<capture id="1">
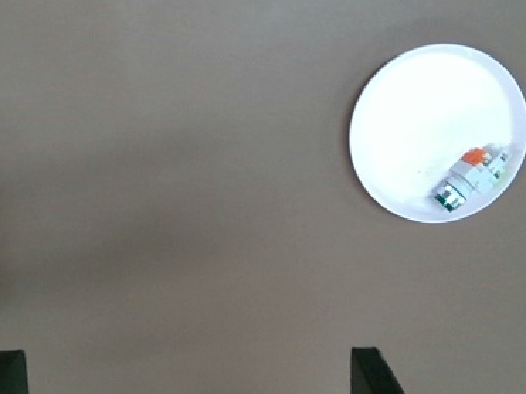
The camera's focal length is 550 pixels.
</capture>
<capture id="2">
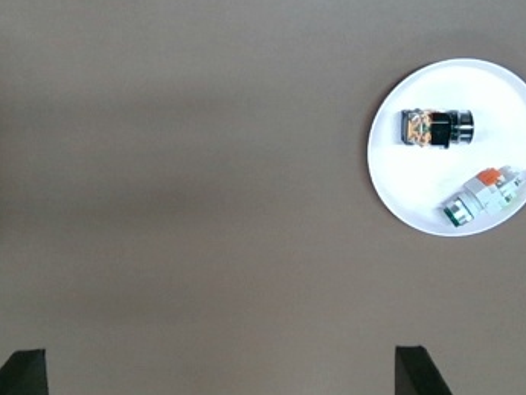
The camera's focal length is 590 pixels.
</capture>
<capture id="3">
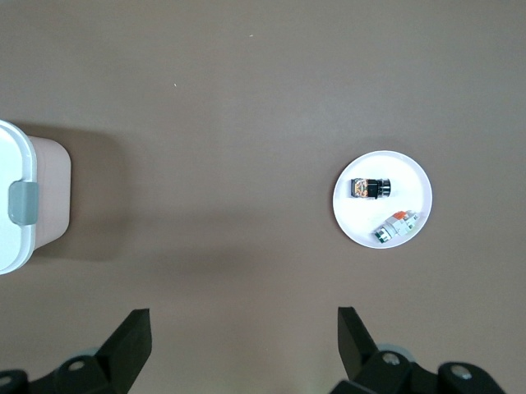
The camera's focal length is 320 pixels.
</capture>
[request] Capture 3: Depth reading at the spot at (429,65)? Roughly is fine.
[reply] Around 58 cm.
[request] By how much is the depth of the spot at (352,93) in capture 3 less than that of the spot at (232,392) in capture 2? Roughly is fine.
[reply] 11 cm.
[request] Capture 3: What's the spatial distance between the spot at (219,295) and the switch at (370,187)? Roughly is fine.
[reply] Around 36 cm.
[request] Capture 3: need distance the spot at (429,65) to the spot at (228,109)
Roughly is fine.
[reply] Around 38 cm.
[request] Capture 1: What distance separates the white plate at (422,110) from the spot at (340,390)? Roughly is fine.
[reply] Around 33 cm.
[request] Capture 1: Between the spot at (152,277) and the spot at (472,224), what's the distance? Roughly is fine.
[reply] Around 35 cm.
